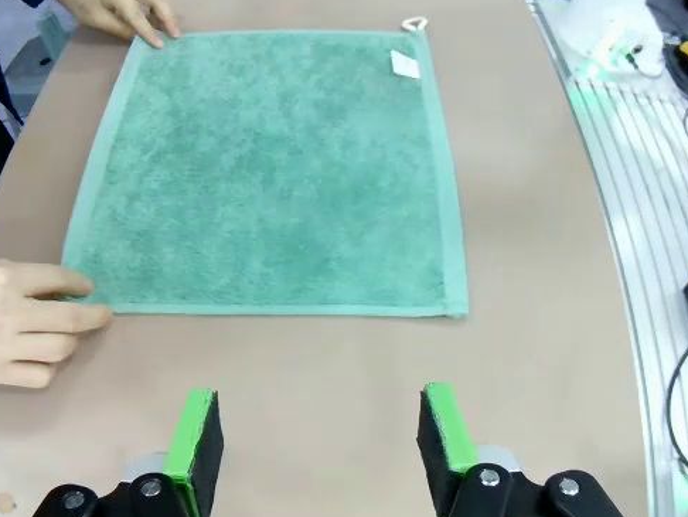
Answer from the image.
Q1. From this vantage point, how far off is the green towel seen at (272, 173)?
A1. 0.448 m.

Q2. In this image, is the spot at (336, 334) over 0.63 m away from the camera?
A2. No.

Q3. Tell me which of the spot at (57, 401) and the spot at (153, 118) is more distant from the lens.
A3. The spot at (153, 118).

Q4. I'd like the distance from the camera to the spot at (633, 254).
A4. 0.595 m.

Q5. Taking depth into account, what's the distance between the green towel seen at (272, 173) and the spot at (153, 118)?
A5. 0.145 m.

